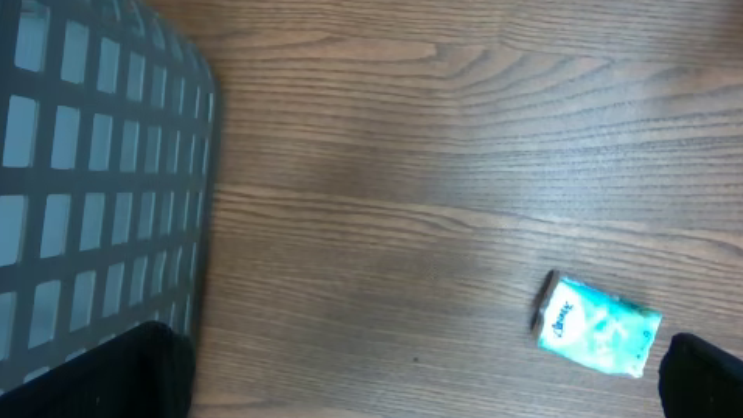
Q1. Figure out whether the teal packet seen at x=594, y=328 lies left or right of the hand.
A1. right

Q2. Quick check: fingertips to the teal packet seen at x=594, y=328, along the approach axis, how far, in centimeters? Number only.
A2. 19.2

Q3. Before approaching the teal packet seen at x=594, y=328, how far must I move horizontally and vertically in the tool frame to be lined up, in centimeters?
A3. right: 11.7, then down: 17.2

